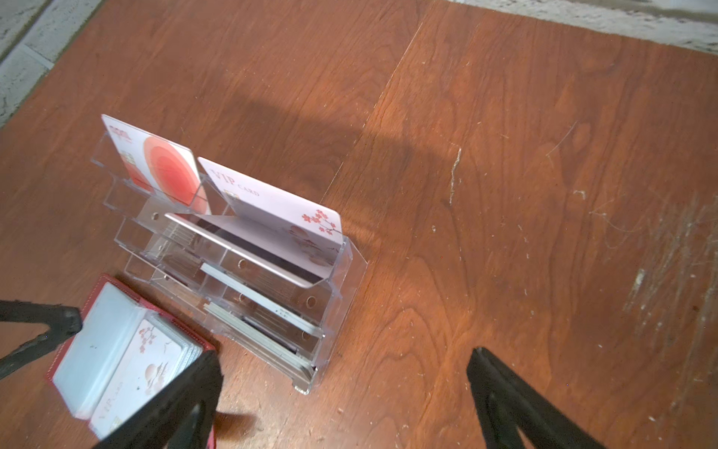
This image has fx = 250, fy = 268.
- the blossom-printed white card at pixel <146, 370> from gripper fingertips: 22.5 cm
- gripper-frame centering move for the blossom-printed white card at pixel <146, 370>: left: 17.1 cm, down: 12.2 cm
